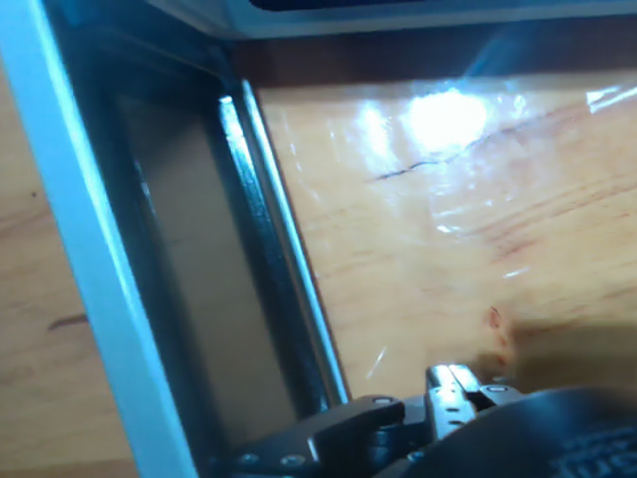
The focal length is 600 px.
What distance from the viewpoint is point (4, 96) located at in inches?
23.18

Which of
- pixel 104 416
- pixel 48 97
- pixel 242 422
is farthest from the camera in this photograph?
pixel 104 416

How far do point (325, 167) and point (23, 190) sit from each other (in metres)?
0.299

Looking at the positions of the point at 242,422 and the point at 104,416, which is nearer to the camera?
the point at 242,422

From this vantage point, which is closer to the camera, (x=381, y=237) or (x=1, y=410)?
(x=381, y=237)

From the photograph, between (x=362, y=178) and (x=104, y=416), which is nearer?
(x=362, y=178)

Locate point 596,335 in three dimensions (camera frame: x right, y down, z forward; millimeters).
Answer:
(224, 77, 474)

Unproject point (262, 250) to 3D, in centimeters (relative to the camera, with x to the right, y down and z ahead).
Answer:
(-4.3, 0.9, 46.3)

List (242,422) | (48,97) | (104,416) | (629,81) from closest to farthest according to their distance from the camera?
(48,97)
(242,422)
(629,81)
(104,416)

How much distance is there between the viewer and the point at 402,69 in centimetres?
49.4

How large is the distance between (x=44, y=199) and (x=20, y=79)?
0.347m

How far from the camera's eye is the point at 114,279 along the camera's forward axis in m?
0.265

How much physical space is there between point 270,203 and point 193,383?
221 mm

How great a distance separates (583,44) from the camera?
45.9 cm

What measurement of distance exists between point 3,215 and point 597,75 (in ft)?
1.809

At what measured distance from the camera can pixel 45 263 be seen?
0.595m

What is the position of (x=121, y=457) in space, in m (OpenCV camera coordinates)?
(-0.191, 0.212, 0.594)

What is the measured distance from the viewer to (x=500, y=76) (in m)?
0.476

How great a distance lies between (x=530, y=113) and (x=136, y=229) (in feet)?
1.085

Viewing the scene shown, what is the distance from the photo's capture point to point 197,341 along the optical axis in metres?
0.309

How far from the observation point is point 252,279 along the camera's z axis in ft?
1.398

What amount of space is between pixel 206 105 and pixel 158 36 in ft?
0.239

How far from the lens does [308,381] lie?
47.0 cm
